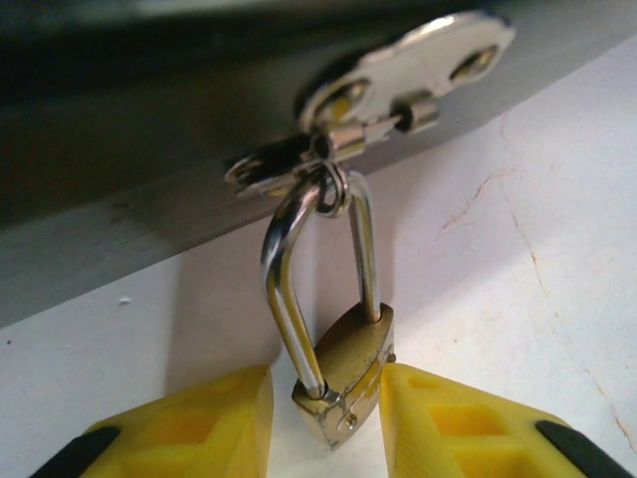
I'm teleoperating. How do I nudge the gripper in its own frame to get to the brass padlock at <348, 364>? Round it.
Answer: right 0 cm, up 1 cm and back 1 cm
